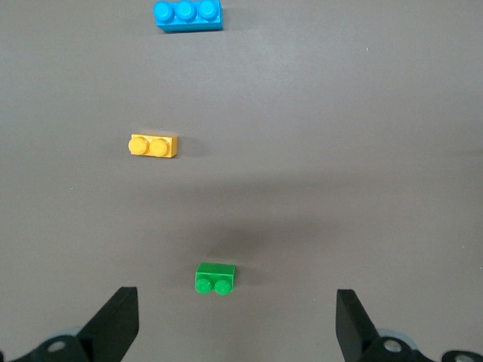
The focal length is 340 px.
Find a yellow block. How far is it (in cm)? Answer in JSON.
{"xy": [145, 145], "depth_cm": 50.7}
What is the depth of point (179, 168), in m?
0.557
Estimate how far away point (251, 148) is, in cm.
55.3
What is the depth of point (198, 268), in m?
0.572
